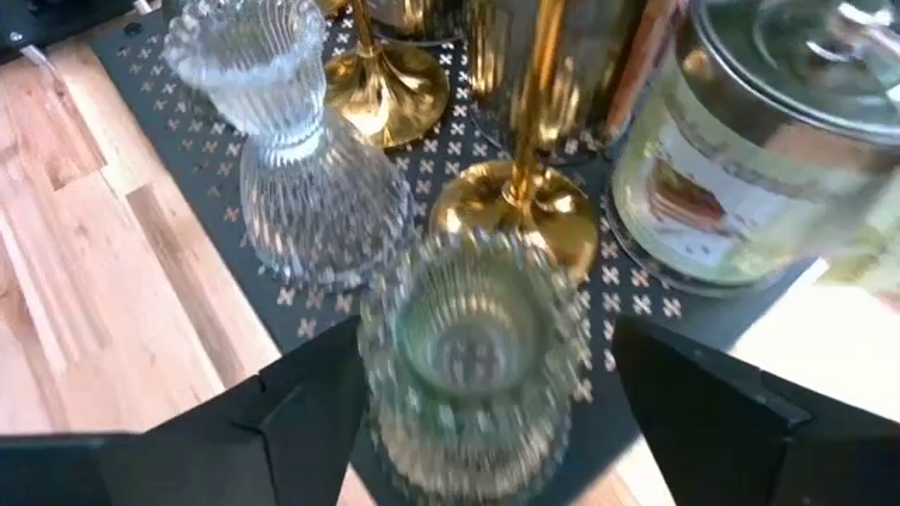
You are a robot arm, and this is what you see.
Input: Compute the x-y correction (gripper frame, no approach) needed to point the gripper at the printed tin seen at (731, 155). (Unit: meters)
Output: Right 0.060 meters and up 0.039 meters.
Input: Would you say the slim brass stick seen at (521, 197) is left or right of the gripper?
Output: Right.
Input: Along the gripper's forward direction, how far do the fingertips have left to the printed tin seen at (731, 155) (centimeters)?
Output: Approx. 2.3 centimeters.
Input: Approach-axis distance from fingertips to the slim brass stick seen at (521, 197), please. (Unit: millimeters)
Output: Approx. 66 millimeters.
